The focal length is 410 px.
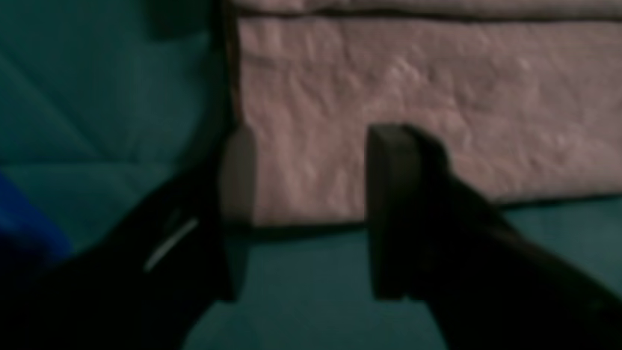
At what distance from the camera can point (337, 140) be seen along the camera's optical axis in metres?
0.19

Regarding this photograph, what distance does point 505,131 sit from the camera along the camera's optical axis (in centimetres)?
20.8

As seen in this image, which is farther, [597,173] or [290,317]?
[597,173]

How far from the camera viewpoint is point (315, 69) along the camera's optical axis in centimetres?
19.3

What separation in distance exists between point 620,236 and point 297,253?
0.18 meters

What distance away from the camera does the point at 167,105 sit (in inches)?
7.05

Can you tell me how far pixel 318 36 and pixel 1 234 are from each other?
14.8cm

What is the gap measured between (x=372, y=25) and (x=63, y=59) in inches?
5.44

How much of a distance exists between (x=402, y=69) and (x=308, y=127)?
0.186 feet

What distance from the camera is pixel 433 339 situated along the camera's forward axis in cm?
18.7

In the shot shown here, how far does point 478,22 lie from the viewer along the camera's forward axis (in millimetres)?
213

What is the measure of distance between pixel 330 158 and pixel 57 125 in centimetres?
11.5

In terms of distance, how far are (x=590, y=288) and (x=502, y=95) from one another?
6.78 inches

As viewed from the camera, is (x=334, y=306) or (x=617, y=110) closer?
(x=334, y=306)

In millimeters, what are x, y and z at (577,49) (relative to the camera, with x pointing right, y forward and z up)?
(148, 222, 70)

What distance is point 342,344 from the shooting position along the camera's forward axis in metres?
0.18

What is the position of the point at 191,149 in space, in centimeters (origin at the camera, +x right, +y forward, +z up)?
(-5.2, 17.8, 1.1)

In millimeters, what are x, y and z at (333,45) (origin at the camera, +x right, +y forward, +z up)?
(11, 197, 62)

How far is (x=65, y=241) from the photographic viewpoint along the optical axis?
162mm

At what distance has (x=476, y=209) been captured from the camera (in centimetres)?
7.9

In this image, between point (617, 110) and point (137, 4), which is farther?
point (617, 110)
